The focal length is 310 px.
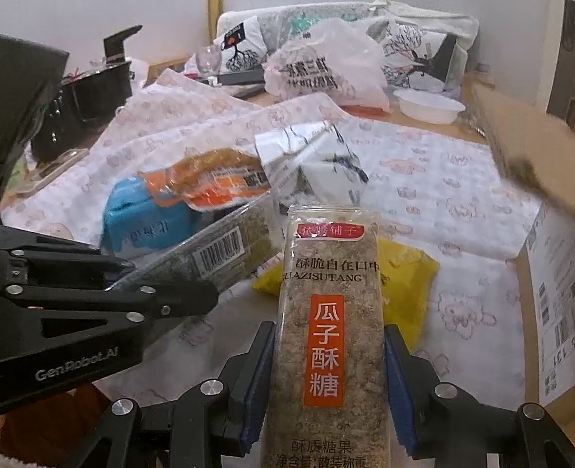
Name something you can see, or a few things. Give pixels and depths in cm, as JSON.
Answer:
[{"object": "black pot", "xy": [87, 100], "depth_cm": 50.8}, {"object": "long seed-brittle packet", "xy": [326, 323], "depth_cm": 10.9}]

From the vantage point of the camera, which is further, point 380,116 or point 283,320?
point 380,116

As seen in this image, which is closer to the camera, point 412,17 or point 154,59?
point 412,17

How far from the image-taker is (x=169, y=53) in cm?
181.0

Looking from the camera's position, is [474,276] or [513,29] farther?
[513,29]

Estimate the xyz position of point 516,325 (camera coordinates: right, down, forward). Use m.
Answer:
(0.145, 0.057, 0.148)

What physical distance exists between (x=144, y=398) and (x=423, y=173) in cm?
33.2

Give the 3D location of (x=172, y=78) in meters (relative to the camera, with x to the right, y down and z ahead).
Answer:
(-0.232, -0.305, 0.518)

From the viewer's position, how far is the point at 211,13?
190.1cm

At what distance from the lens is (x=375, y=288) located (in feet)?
0.390

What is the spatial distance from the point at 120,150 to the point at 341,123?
330 millimetres

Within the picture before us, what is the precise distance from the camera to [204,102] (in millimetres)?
528

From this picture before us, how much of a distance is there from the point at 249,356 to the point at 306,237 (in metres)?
0.065

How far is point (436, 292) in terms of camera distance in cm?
17.8

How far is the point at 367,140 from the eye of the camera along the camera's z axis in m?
0.395

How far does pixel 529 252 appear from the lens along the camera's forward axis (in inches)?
6.37

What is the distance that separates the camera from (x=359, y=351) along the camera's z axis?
10.0 cm

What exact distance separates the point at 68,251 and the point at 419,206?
10.67 inches
